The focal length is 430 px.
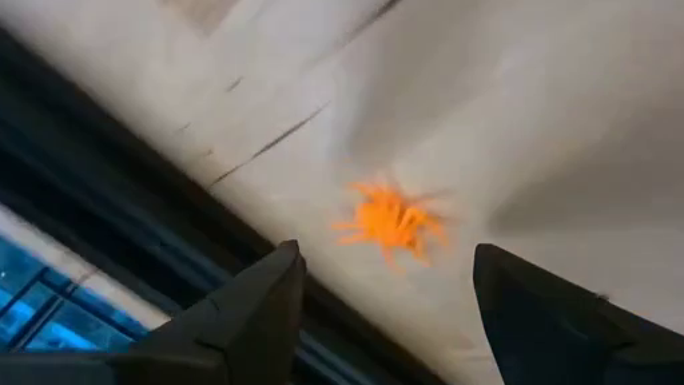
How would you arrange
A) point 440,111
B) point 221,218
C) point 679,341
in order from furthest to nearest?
point 221,218 → point 440,111 → point 679,341

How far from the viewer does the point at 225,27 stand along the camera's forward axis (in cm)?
8.7

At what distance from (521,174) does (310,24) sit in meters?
0.051

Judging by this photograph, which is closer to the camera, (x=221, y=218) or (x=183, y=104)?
(x=183, y=104)

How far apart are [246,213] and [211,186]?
0.043 ft

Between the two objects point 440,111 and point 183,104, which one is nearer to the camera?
point 440,111

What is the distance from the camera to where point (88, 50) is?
0.346 feet

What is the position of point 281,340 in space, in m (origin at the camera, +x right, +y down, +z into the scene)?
(-0.012, 0.028, 0.083)

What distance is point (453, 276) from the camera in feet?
0.393

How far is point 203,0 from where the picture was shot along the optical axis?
84 millimetres

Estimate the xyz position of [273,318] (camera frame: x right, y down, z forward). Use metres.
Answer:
(-0.012, 0.022, 0.077)

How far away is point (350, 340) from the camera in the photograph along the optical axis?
16.0cm

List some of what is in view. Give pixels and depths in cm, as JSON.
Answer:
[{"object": "loose orange trinket", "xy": [390, 219], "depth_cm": 11.2}]

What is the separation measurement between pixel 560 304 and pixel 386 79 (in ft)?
0.166

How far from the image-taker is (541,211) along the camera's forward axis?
0.304 feet

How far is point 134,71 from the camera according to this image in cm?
10.5

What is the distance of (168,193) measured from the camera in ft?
0.433

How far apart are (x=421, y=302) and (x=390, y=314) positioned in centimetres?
1.6
